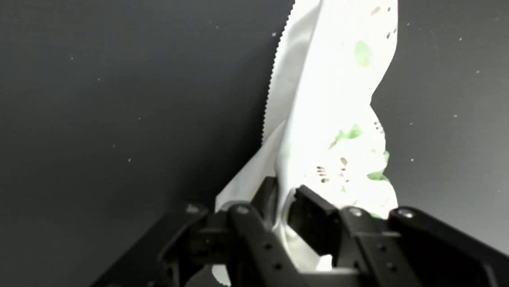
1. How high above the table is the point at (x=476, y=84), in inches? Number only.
0.0
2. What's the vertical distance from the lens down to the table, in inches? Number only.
8.3
